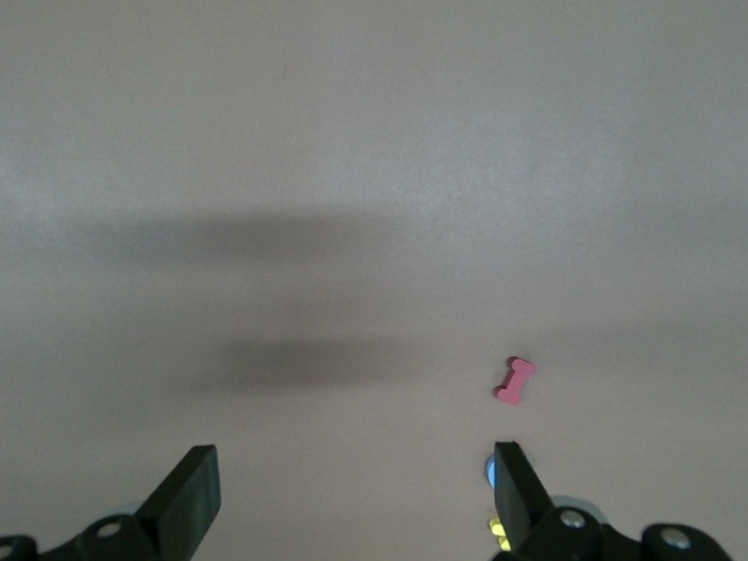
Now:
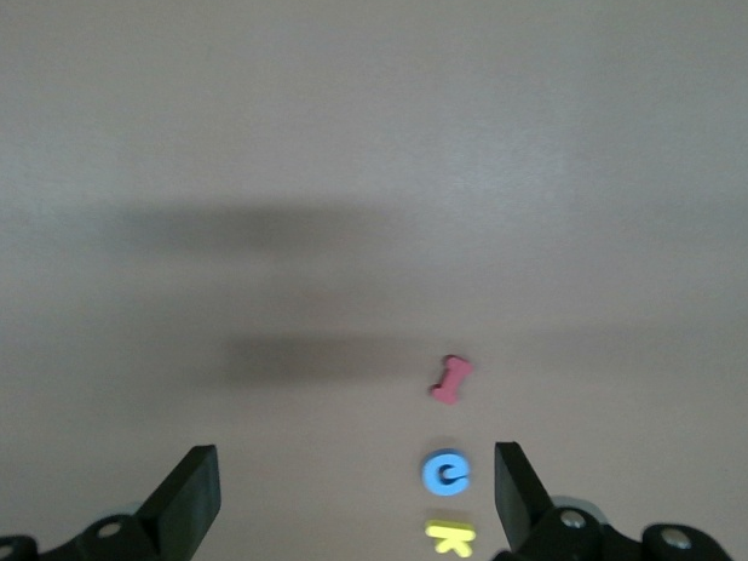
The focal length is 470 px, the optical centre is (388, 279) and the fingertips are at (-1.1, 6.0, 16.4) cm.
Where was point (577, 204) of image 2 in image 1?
[636, 209]
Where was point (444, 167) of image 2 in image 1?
[508, 176]
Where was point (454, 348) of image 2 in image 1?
[517, 350]
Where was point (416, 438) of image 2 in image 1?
[480, 438]
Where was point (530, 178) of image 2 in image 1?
[591, 185]
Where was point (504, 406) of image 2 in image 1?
[566, 406]
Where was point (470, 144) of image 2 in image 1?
[532, 154]
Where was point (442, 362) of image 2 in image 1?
[506, 364]
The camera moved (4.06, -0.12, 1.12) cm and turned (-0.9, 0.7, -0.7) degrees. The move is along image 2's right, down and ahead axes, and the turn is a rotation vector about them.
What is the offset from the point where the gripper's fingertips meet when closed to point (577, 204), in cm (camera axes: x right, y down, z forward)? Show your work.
Same point in image 1: (636, 209)
Lens distortion: small
With the camera's turn undone = (636, 209) rotated by (0.9, -0.7, 0.7) degrees = (630, 205)
Shift in x = 630 - 577 = 53 px
Pixels from centre = 630 - 388 = 242 px
Depth = (focal length × move right - pixels from centre × move ahead) / shift = (470 × 4.06 - 242 × 1.12) / 53 = (1908.2 - 271.04) / 53 = 1637.16 / 53 = 30.9 cm
Right of the camera = (x - centre x) × depth / focal length = (577 - 388) × 30.9 / 470 = 12.4 cm
Down from the camera = (y - centre y) × depth / focal length = (204 - 279) × 30.9 / 470 = -4.9 cm
From the fingertips = (right, down, depth) - fingertips = (12.4, -4.9, 30.9) - (-1.1, 6.0, 16.4) = (13.5, -10.9, 14.5) cm
If I closed now, would that point be between the fingertips? no
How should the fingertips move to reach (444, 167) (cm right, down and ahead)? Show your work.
Same point in image 1: (508, 176)
Lens distortion: small
With the camera's turn undone = (508, 176) rotated by (0.9, -0.7, 0.7) degrees = (504, 170)
Shift in x = 504 - 444 = 60 px
Pixels from centre = 504 - 388 = 116 px
Depth = (focal length × move right - pixels from centre × move ahead) / shift = (470 × 4.06 - 116 × 1.12) / 60 = (1908.2 - 129.92) / 60 = 1778.28 / 60 = 29.6 cm
Right of the camera = (x - centre x) × depth / focal length = (444 - 388) × 29.6 / 470 = 3.5 cm
Down from the camera = (y - centre y) × depth / focal length = (167 - 279) × 29.6 / 470 = -7.1 cm
From the fingertips = (right, down, depth) - fingertips = (3.5, -7.1, 29.6) - (-1.1, 6.0, 16.4) = (4.6, -13.1, 13.2) cm
If I closed now, would that point be between the fingertips? no
